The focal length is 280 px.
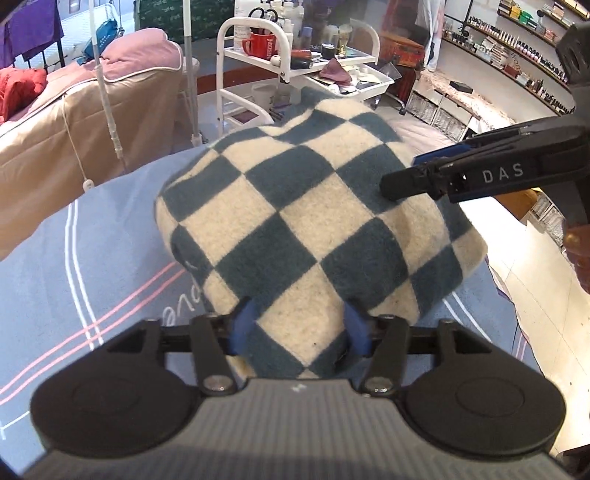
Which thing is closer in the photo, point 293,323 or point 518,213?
point 293,323

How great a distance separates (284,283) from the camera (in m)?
0.160

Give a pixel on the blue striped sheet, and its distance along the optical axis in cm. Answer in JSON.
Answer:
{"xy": [111, 251], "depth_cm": 26.3}

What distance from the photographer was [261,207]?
182 mm

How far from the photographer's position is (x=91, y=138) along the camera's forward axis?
0.691 meters

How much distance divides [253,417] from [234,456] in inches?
0.46

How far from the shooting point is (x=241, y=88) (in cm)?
185.0

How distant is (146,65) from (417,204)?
0.950 m

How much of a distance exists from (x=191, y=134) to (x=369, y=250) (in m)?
1.267

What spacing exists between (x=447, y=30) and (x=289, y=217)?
222.6cm

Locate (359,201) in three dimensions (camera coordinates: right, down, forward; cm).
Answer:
(4.0, -2.4, 17.5)

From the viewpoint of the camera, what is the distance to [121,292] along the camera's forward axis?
0.782 feet

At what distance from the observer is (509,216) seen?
1212 mm

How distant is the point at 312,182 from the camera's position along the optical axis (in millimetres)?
186

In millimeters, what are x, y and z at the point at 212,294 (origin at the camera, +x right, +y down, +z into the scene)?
(-53, 36, 165)

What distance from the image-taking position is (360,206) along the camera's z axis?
0.174 metres

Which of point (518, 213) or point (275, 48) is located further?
point (518, 213)

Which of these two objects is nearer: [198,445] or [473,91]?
[198,445]

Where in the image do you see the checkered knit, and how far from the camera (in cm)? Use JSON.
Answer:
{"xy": [310, 222], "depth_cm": 17.4}
